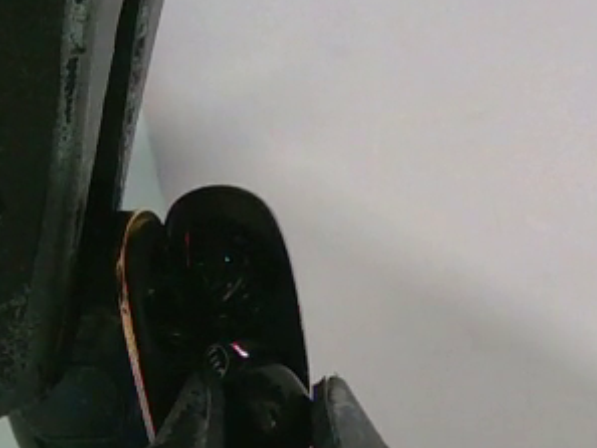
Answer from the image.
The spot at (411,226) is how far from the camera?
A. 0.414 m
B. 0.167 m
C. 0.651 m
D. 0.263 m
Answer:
C
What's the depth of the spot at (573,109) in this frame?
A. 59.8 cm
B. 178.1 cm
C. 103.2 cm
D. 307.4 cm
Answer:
A
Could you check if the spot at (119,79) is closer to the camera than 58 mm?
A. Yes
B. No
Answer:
B
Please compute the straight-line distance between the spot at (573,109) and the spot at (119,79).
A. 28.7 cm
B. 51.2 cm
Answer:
B
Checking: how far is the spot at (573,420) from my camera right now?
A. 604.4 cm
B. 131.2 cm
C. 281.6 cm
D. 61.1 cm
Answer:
D
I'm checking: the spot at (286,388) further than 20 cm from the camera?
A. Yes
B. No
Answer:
B
